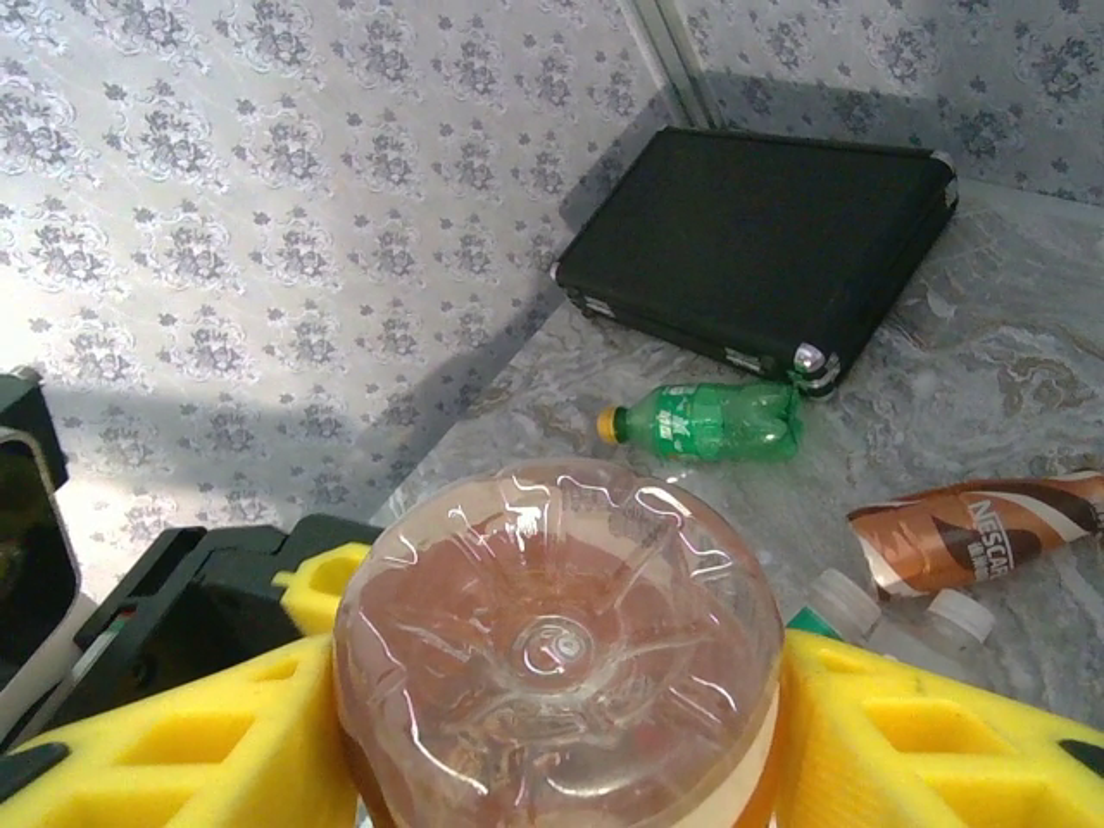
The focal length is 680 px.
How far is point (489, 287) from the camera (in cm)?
73.2
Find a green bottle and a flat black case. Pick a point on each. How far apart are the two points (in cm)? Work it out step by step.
Green bottle: at (708, 420), depth ≈ 50.3 cm
Flat black case: at (759, 233), depth ≈ 55.0 cm
Offset in the image plane ≈ 16.1 cm
Depth offset = 55.0 − 50.3 = 4.7 cm
Distance = √(offset in the image plane² + depth offset²) = √(16.1² + 4.7²) = 16.8 cm
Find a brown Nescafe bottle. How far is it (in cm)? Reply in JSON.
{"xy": [984, 526], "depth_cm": 37.1}
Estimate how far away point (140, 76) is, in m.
0.481
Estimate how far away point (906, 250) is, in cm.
50.0
